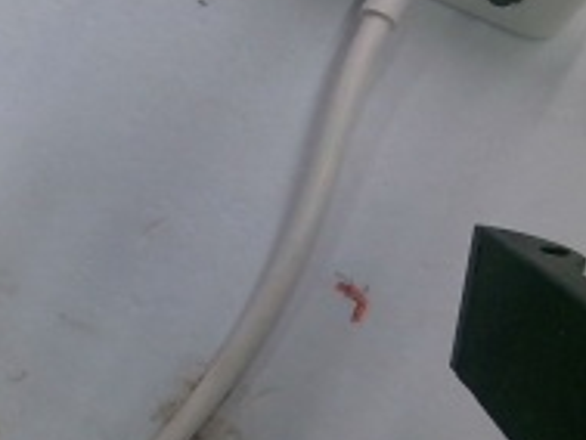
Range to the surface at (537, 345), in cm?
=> 10 cm
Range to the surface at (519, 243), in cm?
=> 11 cm
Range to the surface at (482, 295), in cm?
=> 12 cm
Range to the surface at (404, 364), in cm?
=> 18 cm
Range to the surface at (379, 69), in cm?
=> 19 cm
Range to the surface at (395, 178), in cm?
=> 19 cm
